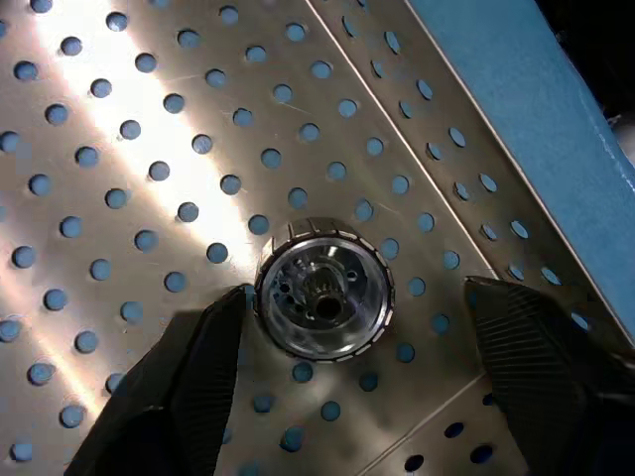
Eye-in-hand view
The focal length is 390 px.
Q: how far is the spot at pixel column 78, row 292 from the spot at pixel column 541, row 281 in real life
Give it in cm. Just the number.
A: 13.5
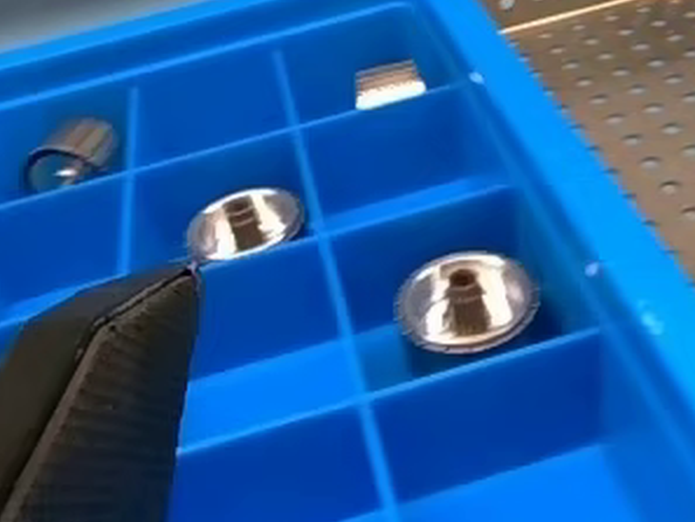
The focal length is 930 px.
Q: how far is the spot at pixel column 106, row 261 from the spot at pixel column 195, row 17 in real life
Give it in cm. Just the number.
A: 8.8
